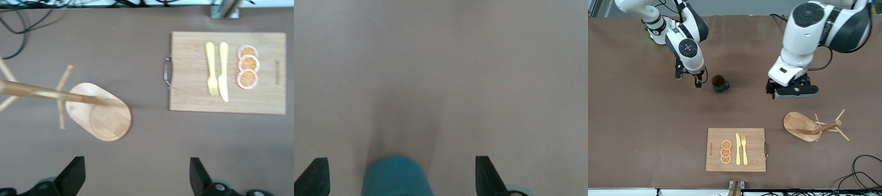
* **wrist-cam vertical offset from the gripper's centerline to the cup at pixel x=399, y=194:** 0.055 meters down.
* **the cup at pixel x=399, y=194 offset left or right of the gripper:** 0.006 meters to the left.
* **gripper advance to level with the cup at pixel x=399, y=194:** 0.050 meters.
